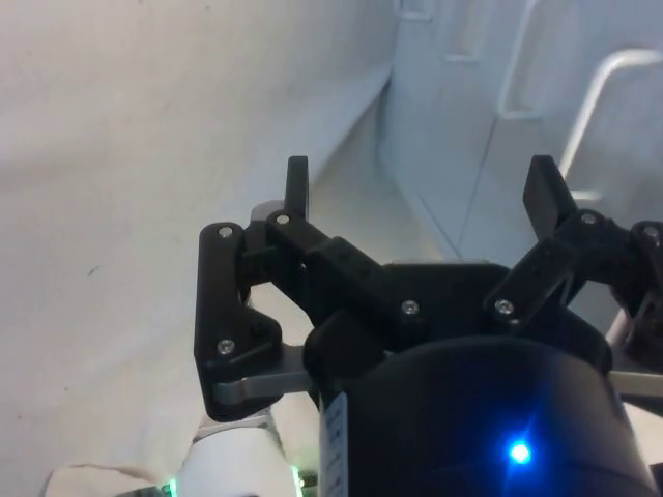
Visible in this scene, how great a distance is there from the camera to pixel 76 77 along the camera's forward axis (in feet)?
1.528

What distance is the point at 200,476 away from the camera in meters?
0.727

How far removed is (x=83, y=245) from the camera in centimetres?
55.9

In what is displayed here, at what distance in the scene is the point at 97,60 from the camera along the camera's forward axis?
463mm

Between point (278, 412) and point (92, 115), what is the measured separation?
1.293 ft

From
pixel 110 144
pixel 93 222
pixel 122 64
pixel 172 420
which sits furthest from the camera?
pixel 172 420

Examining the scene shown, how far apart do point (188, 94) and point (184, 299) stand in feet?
0.699

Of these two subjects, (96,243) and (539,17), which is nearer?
(539,17)

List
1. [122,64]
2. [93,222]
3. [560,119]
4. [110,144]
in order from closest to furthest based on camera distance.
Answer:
[560,119], [122,64], [110,144], [93,222]

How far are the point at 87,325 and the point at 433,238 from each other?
0.353m

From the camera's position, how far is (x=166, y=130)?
0.511 metres

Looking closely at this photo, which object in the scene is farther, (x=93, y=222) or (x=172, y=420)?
(x=172, y=420)

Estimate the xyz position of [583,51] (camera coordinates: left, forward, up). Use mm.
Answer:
(-114, 289, 95)

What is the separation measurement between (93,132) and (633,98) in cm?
39.1

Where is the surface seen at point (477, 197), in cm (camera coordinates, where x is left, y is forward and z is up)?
(-9.2, 40.5, 4.0)

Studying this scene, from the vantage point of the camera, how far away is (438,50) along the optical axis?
435 millimetres

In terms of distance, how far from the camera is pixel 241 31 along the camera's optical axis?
1.568ft

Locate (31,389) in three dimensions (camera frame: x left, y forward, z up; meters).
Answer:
(0.309, 0.651, -0.133)

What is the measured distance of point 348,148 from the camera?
21.84 inches

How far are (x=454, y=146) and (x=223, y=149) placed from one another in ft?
0.674

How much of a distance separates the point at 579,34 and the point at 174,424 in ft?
1.959

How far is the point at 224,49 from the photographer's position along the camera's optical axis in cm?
48.3

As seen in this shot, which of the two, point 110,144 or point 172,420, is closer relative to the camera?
point 110,144
